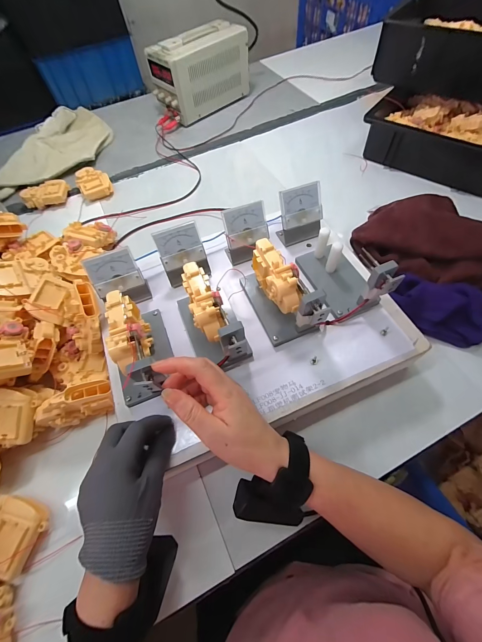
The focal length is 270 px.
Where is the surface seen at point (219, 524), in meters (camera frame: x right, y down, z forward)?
(-0.027, 0.248, 0.331)

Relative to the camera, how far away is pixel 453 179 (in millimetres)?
578

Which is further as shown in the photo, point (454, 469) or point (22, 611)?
point (454, 469)

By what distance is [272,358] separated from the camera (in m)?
0.352

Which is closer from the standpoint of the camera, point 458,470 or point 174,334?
point 174,334

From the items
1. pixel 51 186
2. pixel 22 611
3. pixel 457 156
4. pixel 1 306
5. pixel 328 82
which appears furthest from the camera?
pixel 328 82

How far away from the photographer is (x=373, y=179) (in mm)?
628

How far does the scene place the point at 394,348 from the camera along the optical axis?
351 mm

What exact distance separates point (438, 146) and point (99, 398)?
30.29 inches

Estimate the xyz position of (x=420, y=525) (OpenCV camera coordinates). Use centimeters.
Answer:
(17.0, 19.4, 25.7)

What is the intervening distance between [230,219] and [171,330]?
17.9cm

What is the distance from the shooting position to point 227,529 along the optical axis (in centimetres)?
32.9

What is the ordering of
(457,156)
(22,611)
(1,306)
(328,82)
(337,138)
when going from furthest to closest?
(328,82), (337,138), (457,156), (1,306), (22,611)

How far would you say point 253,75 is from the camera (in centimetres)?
89.0

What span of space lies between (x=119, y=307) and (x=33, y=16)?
5.822 feet

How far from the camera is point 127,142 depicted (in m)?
0.766

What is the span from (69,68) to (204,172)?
4.407 ft

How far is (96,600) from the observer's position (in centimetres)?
21.7

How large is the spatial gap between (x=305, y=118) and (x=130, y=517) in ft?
3.094

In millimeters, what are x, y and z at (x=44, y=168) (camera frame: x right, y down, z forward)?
(-512, -398, 707)

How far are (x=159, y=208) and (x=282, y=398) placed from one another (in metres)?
0.503

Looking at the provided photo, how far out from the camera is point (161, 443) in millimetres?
297

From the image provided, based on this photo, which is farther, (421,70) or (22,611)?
(421,70)
